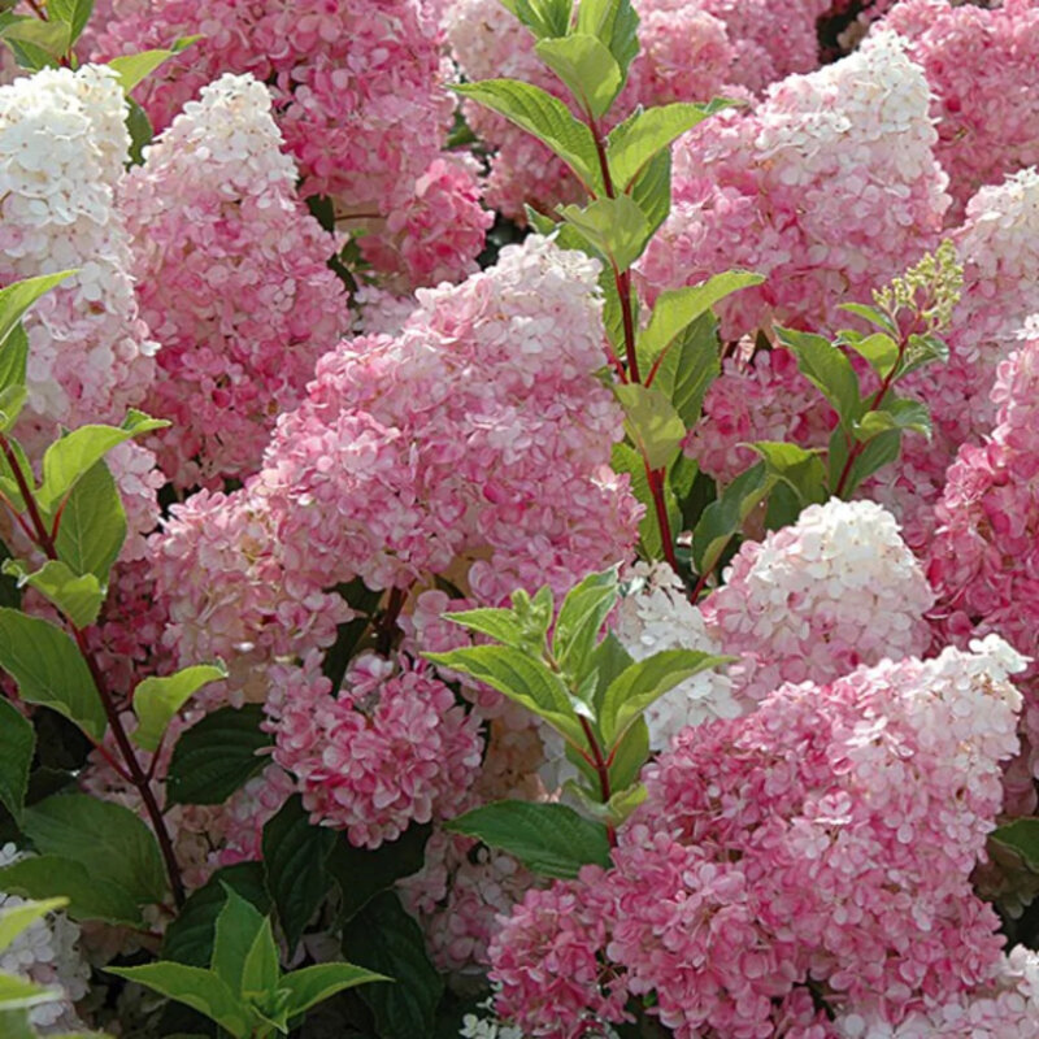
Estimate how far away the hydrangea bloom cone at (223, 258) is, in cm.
241.8
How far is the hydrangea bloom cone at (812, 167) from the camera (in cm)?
249.3
